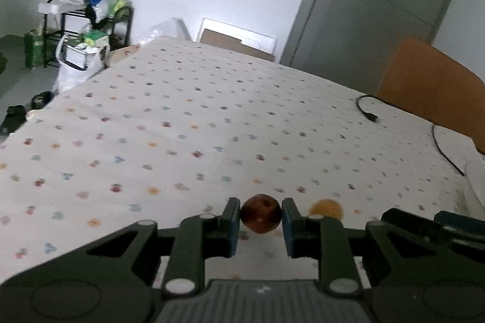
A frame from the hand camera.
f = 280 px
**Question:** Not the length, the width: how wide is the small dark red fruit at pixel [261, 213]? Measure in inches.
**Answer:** Roughly 0.8 in.

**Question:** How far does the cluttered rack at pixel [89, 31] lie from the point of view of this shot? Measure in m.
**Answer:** The depth is 1.298 m.

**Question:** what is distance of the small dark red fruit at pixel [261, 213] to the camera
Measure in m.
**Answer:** It's roughly 0.141 m from the lens.

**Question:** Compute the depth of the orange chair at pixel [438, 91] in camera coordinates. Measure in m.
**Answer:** It's roughly 0.689 m from the lens.

